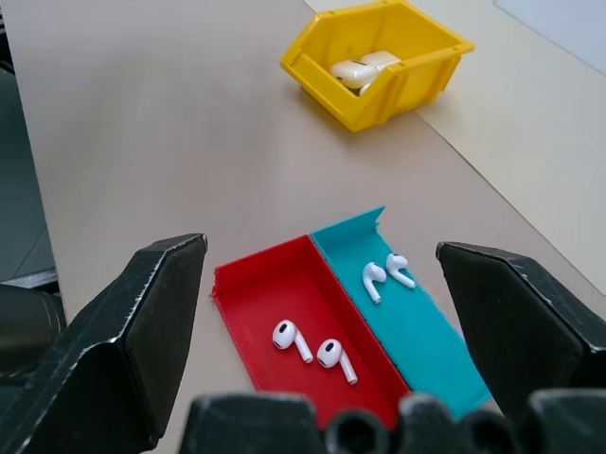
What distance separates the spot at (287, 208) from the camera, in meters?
about 0.326 m
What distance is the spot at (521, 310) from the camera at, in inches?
about 2.7 in
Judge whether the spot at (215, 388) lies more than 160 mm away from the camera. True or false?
true
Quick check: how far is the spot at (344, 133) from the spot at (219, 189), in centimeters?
about 15.2 cm
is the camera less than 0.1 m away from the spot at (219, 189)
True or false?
false
